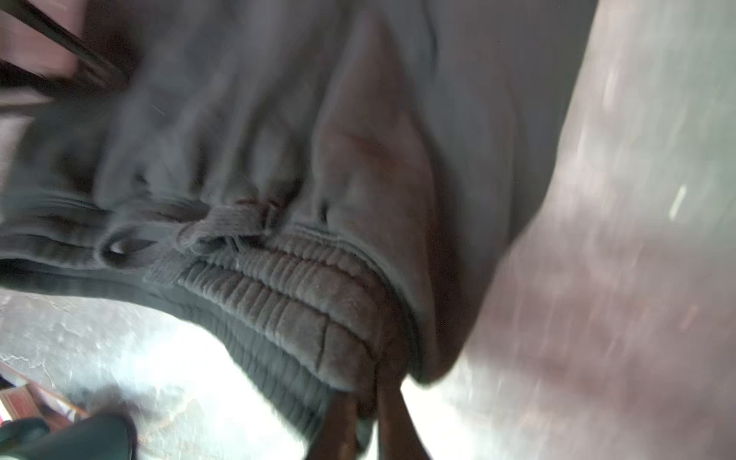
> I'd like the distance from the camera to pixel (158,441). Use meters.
0.203 meters
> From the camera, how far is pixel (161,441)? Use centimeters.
20.3 centimeters
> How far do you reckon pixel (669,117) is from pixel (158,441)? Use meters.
0.426 meters
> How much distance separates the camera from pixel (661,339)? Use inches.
6.1 inches
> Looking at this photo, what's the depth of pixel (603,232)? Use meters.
0.166 meters
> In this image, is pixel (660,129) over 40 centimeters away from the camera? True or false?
false
